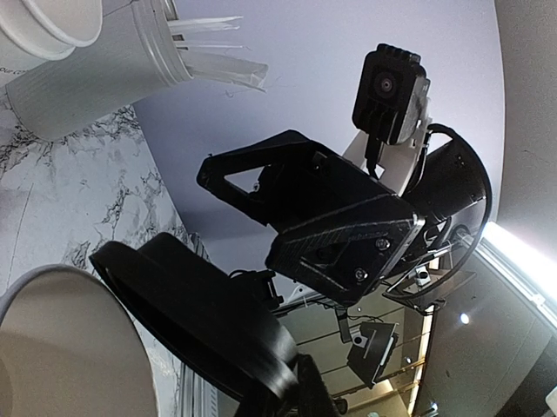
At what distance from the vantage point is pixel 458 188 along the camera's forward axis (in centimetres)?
20.0

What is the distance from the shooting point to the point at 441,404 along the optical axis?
359.7 cm

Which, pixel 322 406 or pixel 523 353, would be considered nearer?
pixel 322 406

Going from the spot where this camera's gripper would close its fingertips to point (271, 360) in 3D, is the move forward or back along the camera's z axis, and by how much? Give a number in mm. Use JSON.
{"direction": "back", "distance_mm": 26}

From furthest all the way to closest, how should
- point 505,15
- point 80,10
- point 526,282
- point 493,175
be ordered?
point 505,15
point 493,175
point 526,282
point 80,10

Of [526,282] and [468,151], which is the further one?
[526,282]

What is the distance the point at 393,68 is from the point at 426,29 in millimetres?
602

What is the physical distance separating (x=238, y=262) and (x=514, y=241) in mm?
745

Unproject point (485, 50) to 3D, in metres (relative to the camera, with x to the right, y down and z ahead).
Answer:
(0.542, -0.441, 0.578)

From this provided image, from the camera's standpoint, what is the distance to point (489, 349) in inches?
95.36

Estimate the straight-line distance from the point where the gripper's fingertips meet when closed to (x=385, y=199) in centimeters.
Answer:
9.8

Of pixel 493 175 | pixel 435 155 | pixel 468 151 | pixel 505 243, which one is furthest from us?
pixel 493 175

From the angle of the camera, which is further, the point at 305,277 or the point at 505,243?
the point at 505,243

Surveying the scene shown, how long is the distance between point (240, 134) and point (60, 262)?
0.458 meters

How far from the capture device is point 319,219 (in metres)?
0.126

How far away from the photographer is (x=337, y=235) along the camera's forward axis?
0.408ft

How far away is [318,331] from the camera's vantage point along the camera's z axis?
334.3 cm

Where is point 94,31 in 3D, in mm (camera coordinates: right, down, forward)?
(-98, -95, 110)

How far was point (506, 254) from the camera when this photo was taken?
62.7 cm

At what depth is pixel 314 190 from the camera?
198 millimetres

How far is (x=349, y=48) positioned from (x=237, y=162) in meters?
0.533

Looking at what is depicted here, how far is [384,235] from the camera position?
0.138 metres

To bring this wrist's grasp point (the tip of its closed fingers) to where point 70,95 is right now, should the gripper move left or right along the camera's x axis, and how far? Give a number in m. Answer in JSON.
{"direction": "left", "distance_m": 0.174}

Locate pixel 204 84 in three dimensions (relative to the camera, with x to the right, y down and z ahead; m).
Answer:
(-0.157, -0.259, 0.533)

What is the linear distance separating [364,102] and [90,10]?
0.167 meters

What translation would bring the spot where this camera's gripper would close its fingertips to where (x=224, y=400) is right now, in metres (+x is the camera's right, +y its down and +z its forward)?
(-0.106, 0.279, 0.353)

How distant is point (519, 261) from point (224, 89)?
81.6 centimetres
